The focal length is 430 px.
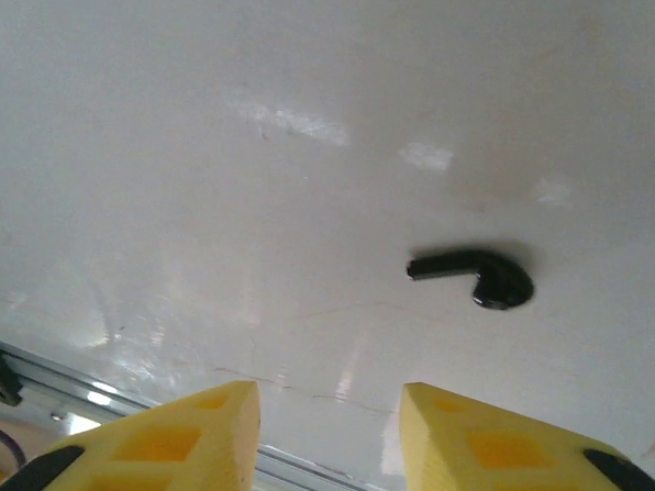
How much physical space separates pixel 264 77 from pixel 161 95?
0.102ft

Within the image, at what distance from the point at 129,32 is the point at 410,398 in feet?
0.346

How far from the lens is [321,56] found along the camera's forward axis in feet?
0.307

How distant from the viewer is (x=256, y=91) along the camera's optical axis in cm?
10.4

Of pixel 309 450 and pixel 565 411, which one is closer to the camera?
pixel 565 411

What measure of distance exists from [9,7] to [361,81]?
9.3cm

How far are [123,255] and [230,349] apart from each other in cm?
5.9

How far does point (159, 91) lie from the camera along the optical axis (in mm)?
112

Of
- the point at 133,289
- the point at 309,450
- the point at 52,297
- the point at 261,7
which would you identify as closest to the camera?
the point at 261,7

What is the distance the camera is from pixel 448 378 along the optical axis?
0.507ft

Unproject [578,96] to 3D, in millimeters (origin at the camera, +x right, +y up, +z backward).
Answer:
(49, 29, -84)

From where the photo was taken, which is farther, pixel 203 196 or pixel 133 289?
pixel 133 289

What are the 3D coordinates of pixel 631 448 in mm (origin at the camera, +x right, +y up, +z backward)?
(106, -71, -150)

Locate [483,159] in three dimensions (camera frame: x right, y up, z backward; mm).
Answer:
(35, 20, -98)

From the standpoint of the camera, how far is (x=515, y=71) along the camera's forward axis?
0.085 metres

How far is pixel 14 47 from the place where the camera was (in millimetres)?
116

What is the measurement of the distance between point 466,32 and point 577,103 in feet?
0.086

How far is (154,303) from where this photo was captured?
180 millimetres

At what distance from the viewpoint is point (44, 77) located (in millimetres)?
120

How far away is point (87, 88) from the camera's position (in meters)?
0.118

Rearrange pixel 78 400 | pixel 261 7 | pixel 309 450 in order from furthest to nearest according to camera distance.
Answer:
pixel 78 400 → pixel 309 450 → pixel 261 7

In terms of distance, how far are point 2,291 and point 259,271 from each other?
161mm

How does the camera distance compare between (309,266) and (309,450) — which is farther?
(309,450)
